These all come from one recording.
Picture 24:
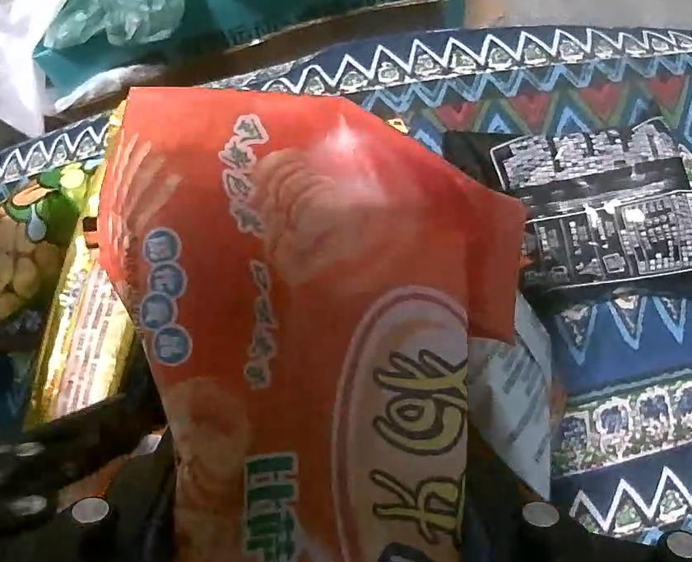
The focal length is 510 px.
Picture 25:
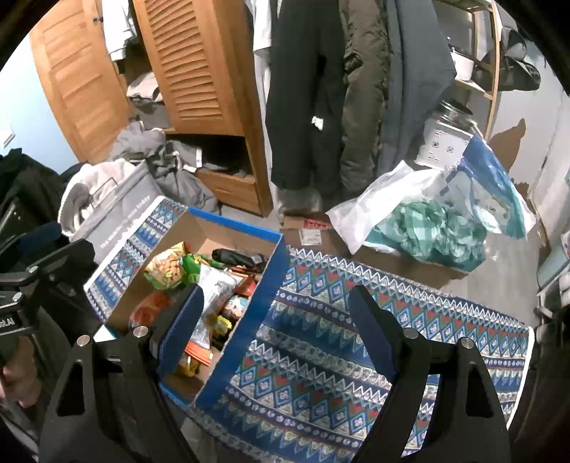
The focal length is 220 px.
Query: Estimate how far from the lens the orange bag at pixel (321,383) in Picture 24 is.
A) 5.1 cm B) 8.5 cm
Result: B) 8.5 cm
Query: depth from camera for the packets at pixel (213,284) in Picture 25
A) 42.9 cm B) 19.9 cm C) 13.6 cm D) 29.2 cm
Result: D) 29.2 cm
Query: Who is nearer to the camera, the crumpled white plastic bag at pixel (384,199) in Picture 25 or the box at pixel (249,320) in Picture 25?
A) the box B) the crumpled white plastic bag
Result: A) the box
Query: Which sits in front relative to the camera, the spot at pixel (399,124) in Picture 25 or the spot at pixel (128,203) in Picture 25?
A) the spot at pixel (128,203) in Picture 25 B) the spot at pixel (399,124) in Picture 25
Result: B) the spot at pixel (399,124) in Picture 25
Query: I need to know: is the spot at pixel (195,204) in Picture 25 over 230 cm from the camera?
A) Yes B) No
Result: B) No
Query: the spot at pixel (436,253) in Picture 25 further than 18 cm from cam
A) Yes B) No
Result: A) Yes
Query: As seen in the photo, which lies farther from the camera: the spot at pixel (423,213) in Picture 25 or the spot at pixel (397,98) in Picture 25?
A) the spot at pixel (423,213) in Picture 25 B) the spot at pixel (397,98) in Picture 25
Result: A) the spot at pixel (423,213) in Picture 25
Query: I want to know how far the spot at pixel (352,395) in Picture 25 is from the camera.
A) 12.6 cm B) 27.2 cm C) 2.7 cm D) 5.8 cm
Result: B) 27.2 cm
